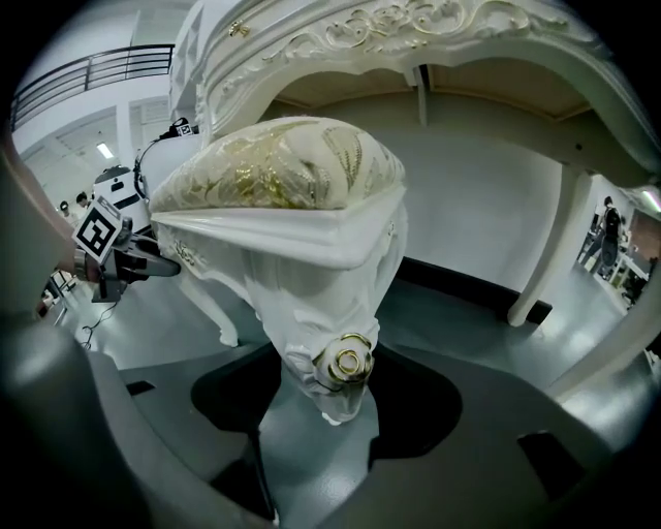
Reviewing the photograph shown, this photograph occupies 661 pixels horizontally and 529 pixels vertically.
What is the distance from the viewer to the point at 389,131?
0.30 meters

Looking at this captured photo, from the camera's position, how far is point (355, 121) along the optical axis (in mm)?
318
